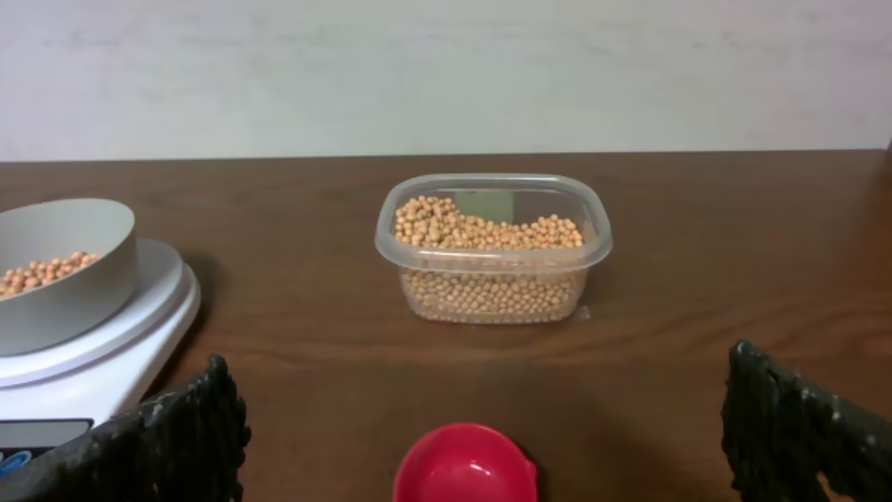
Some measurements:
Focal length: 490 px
Q: Would you say the scale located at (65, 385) is left or right of the gripper?
A: left
Q: how far sideways is the bowl located at (42, 231) from the tool tip
A: left: 30 centimeters
Q: I need the approach-axis distance from the fingertips to the scale.
A: around 14 centimeters
Q: how far till the fingertips are even with the bowl located at (42, 231)
A: around 23 centimeters
Q: how much distance between gripper fingers and the scoop located at (464, 468)
A: around 16 centimeters
